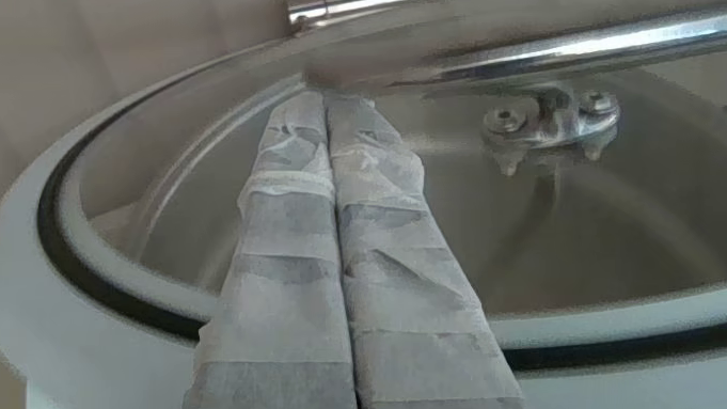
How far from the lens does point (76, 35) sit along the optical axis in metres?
0.40

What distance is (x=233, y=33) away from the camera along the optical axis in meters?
0.44

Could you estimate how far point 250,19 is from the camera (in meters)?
0.44

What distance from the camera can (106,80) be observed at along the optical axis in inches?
16.84

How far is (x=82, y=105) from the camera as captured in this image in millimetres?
433

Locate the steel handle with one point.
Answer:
[650, 38]
